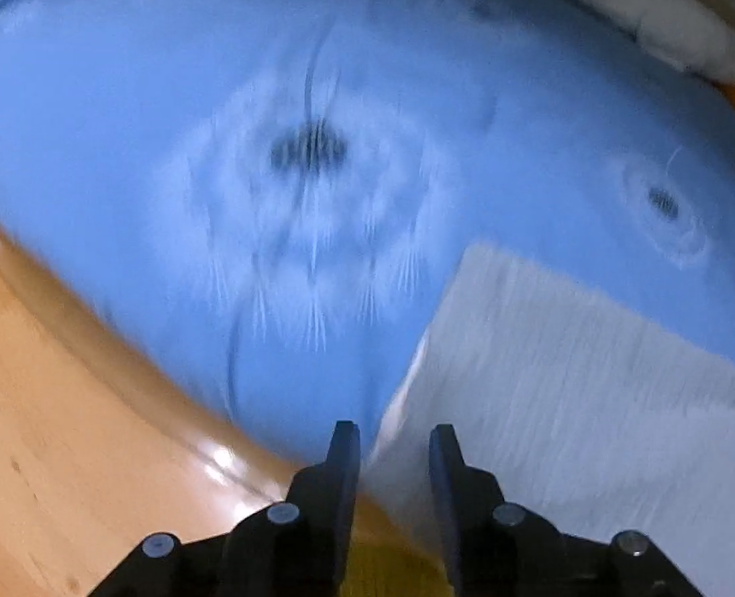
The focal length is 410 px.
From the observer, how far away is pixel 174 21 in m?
0.299

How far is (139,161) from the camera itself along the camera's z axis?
0.679 feet

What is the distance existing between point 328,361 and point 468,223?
116 mm

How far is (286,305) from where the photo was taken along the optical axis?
0.563ft

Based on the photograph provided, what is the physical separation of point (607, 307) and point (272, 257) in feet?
0.598

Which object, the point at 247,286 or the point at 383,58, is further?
the point at 383,58

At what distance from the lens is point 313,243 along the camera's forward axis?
19.1 centimetres

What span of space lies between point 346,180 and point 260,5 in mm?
284

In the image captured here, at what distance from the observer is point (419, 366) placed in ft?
0.546

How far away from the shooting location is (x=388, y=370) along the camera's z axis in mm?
169

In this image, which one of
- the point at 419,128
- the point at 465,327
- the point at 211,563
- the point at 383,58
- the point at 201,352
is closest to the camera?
the point at 211,563

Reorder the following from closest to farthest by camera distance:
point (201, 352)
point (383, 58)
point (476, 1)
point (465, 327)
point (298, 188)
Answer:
point (201, 352)
point (465, 327)
point (298, 188)
point (383, 58)
point (476, 1)

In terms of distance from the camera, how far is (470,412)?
0.161 meters

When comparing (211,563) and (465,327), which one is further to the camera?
(465,327)

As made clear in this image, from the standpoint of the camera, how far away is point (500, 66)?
0.345 meters

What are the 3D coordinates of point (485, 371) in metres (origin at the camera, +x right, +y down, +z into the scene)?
(0.051, 0.032, 0.171)

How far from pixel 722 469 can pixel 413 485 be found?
0.212 metres

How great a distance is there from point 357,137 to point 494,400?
17.5 cm

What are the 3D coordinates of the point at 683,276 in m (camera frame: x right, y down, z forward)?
(0.249, -0.023, 0.255)

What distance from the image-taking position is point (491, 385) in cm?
16.9

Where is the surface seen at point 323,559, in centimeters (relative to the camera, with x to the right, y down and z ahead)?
(-0.9, 5.1, 6.8)

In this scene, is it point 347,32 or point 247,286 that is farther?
point 347,32

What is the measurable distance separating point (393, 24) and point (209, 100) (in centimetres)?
22.1
